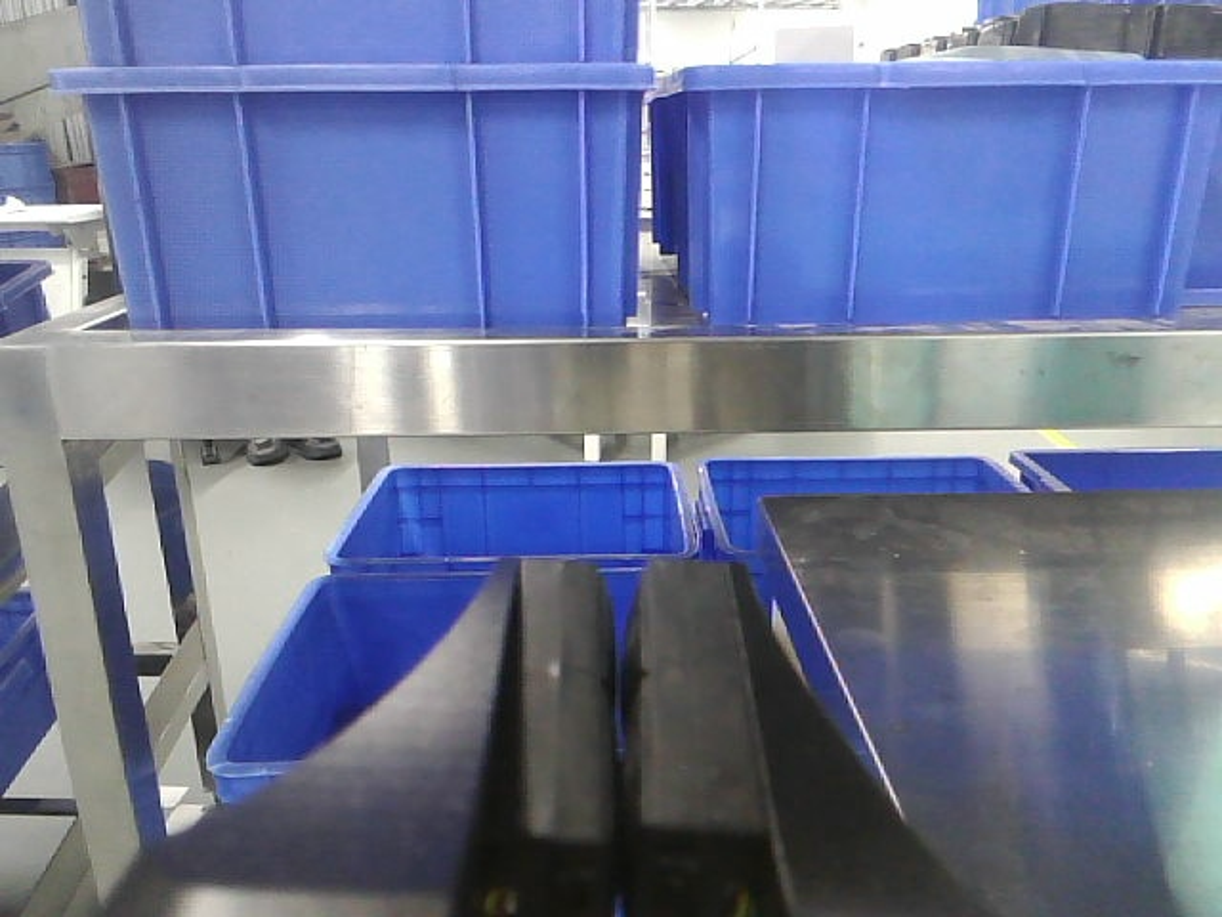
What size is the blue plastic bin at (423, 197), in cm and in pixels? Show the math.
Physical size ≈ 31.6 cm
Endpoints: (108, 200), (639, 196)
Size in the image = √((639 − 108)² + (200 − 196)²) = 531 px
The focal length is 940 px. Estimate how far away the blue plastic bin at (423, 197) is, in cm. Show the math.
Distance from the camera = focal length × physical size / size in the image = 940 × 31.6 / 531 = 55.9 cm
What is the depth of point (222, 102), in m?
0.544
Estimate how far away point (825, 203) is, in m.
0.594
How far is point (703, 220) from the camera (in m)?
0.612
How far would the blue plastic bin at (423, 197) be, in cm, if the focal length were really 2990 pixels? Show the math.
Distance from the camera = focal length × physical size / size in the image = 2990 × 31.6 / 531 = 177.9 cm
